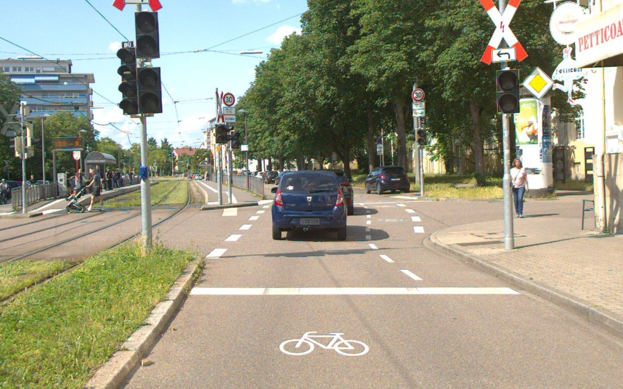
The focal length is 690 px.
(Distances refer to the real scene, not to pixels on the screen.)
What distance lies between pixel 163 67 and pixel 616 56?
27.9ft

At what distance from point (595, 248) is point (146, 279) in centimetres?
694

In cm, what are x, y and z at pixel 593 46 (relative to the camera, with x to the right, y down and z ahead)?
(513, -256, 1244)

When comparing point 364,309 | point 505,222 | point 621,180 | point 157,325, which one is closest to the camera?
point 157,325

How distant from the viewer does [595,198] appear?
47.7 ft

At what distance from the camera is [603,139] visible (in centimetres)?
1395

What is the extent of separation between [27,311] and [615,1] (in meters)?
11.9

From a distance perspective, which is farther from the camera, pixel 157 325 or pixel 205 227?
pixel 205 227

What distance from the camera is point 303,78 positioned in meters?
45.3

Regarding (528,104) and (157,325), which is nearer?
(157,325)

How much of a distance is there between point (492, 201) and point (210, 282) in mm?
18453

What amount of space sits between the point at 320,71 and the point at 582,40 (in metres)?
29.0

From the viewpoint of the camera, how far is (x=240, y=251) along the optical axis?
43.0 ft

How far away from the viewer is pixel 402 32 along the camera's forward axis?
106 feet

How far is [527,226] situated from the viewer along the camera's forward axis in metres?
16.0

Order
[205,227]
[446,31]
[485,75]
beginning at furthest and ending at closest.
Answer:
1. [446,31]
2. [485,75]
3. [205,227]

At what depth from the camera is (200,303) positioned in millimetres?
7885

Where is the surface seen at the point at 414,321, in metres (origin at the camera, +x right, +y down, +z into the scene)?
(1.04, 1.22, 6.98)

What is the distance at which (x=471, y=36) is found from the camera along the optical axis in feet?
94.1

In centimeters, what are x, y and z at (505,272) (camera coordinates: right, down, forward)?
(289, 111, 1027)

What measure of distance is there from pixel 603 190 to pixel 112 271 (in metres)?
9.74

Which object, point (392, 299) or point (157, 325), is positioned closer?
point (157, 325)

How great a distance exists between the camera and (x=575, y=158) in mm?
46308
